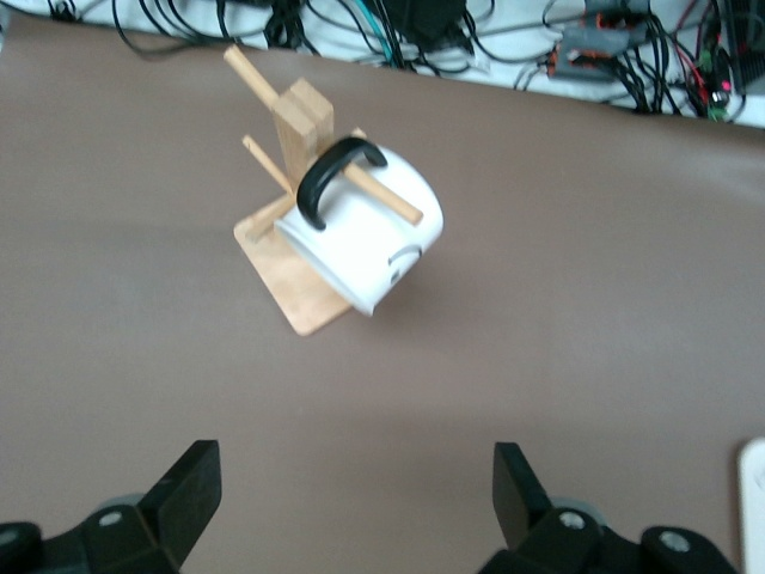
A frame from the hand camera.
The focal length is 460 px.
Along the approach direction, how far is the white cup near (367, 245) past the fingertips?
14.3 centimeters.
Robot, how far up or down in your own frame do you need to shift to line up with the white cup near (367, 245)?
8.0 centimeters up.
